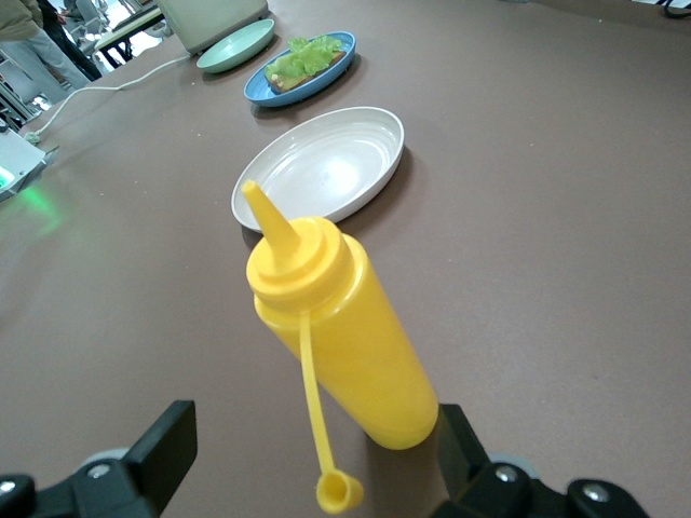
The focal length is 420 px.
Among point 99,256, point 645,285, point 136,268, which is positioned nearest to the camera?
point 645,285

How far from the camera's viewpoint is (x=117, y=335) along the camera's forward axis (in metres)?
0.420

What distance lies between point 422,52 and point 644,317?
0.479 m

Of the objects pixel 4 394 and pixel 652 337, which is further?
pixel 4 394

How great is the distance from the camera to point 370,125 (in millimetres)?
468

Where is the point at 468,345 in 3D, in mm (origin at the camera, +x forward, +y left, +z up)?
(266, -76, -54)

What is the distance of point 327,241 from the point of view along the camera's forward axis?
14.6 cm

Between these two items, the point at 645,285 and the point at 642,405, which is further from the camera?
the point at 645,285

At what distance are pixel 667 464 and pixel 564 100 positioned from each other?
32.1 centimetres

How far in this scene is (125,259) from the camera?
1.699 ft

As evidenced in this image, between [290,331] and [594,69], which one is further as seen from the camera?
[594,69]

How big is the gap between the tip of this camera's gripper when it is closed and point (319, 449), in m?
0.048

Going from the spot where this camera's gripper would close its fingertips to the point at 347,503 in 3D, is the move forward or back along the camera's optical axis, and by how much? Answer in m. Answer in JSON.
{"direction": "back", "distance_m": 0.057}

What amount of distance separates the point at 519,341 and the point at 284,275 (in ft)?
0.576

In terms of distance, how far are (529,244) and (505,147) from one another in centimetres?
12.2

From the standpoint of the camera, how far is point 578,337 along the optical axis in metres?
0.242

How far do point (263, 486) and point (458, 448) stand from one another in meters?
0.182

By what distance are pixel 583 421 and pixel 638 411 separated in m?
0.026

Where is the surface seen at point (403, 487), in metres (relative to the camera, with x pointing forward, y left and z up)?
(0.226, -0.030, -0.123)

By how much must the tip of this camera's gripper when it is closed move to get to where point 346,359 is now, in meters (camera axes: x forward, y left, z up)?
(-0.003, -0.010, 0.022)

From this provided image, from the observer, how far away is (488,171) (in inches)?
14.39

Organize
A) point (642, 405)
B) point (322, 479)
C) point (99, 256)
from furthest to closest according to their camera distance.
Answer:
point (99, 256) > point (642, 405) > point (322, 479)

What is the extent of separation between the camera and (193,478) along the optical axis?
27.9 cm

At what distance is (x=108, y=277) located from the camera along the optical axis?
0.504 metres

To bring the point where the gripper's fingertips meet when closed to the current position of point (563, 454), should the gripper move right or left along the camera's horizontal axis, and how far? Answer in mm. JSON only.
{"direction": "right", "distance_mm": 118}

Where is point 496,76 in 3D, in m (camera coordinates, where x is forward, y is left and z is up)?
(0.466, -0.166, 0.208)

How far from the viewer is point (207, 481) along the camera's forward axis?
27.3cm
